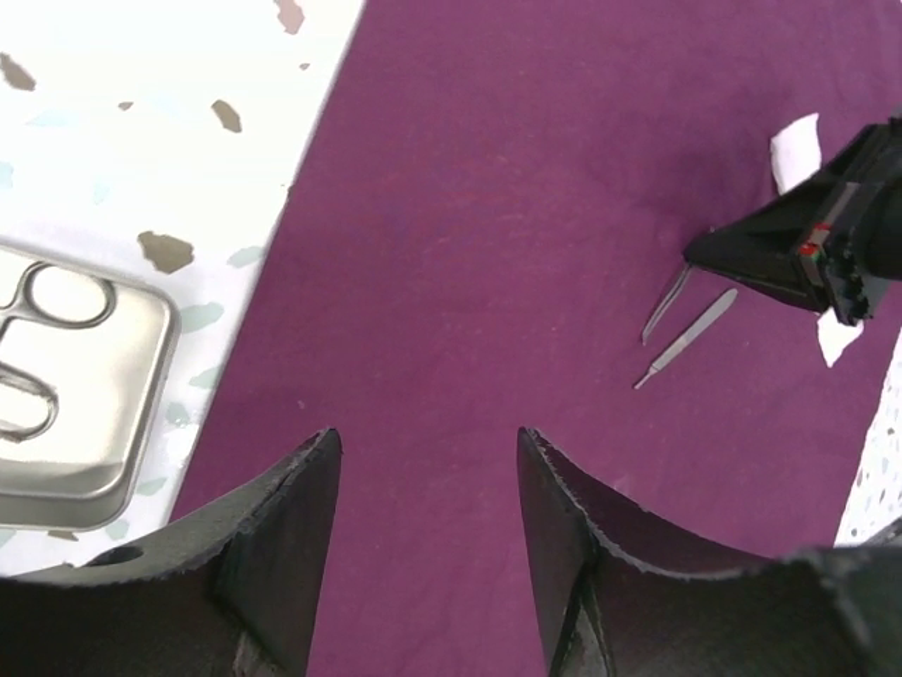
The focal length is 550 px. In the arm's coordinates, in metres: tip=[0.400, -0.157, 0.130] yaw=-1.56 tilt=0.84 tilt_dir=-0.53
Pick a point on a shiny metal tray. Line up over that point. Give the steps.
Shiny metal tray: pixel (89, 334)
Going straight down, the gripper lands at: (311, 365)
Gap right in the picture ≈ -0.082 m
Gap up in the picture ≈ 0.019 m
Picture right, in the arm's axes = (cos(yaw), sin(yaw)) = (cos(-1.56), sin(-1.56)) = (0.011, -1.000)
Picture up, in the arm's axes = (-sin(yaw), cos(yaw)) = (1.000, 0.011)
Move = gap right × picture right + gap up × picture up = -0.082 × (0.011, -1.000) + 0.019 × (1.000, 0.011) = (0.018, 0.082) m
Goal = tip + move = (0.400, -0.157) + (0.018, 0.082) = (0.418, -0.075) m
Length of the move = √(0.018² + 0.082²) = 0.084 m
Lined up already (within 0.02 m)? 0.084 ≥ 0.02, so no
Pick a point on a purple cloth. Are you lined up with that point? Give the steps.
Purple cloth: pixel (517, 162)
Going straight down, the gripper lands at: (311, 365)
Gap right in the picture ≈ 0.111 m
Gap up in the picture ≈ 0.098 m
Picture right, in the arm's axes = (cos(yaw), sin(yaw)) = (cos(-1.56), sin(-1.56)) = (0.011, -1.000)
Picture up, in the arm's axes = (-sin(yaw), cos(yaw)) = (1.000, 0.011)
Move = gap right × picture right + gap up × picture up = 0.111 × (0.011, -1.000) + 0.098 × (1.000, 0.011) = (0.099, -0.110) m
Goal = tip + move = (0.400, -0.157) + (0.099, -0.110) = (0.499, -0.267) m
Length of the move = √(0.099² + (-0.110)²) = 0.148 m
Lined up (within 0.02 m)? 0.148 ≥ 0.02, so no
